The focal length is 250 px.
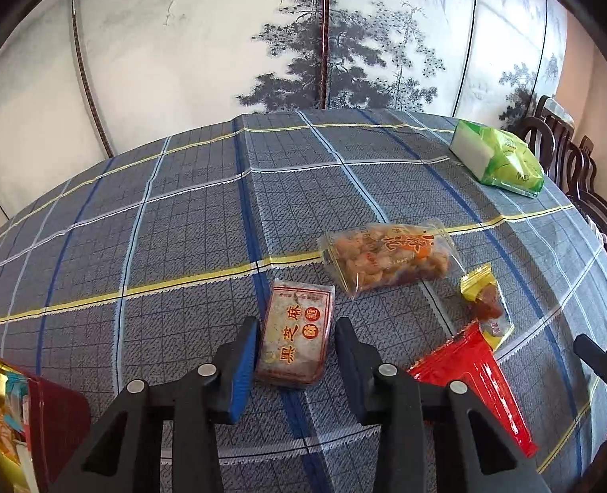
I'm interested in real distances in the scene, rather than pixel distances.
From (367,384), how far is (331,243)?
0.101 metres

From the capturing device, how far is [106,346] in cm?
11.3

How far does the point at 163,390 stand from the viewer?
6.3cm

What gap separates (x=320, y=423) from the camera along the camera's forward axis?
0.097m

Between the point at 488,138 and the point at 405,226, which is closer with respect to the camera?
the point at 405,226

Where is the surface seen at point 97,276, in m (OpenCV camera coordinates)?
(-0.170, 0.022, 0.148)

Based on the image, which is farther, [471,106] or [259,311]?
[471,106]

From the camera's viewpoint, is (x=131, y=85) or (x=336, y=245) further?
(x=131, y=85)

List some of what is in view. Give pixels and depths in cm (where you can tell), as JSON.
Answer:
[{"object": "dark red box", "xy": [57, 421]}, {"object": "small yellow packet", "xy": [487, 305], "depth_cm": 11.6}, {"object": "red foil pouch", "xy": [479, 381], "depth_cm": 9.3}, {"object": "sesame-cake pack", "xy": [296, 337], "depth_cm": 10.6}, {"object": "green bag", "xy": [503, 158]}, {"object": "plaid tablecloth", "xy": [181, 214], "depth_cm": 19.3}]

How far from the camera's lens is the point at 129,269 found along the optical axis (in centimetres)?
15.4

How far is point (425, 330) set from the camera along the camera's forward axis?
0.423 ft

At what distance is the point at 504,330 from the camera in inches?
4.38

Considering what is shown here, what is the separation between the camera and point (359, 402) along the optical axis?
2.58 inches

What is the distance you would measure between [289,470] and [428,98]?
2.656 ft

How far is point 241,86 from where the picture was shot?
409mm

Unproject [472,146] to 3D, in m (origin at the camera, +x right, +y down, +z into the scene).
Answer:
(0.219, -0.132, 0.243)

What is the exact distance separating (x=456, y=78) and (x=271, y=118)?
64.5 centimetres

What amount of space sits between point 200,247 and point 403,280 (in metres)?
0.142
